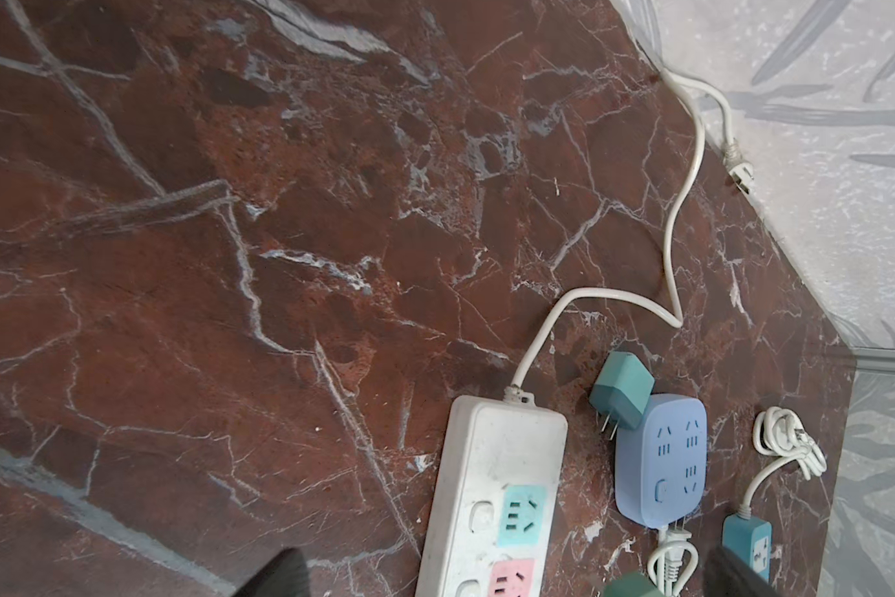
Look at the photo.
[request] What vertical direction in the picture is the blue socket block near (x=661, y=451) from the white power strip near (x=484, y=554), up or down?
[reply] Up.
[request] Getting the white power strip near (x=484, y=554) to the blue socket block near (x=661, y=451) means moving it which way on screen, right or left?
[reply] Right.
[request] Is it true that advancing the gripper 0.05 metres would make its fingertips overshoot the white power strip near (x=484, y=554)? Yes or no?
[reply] No.
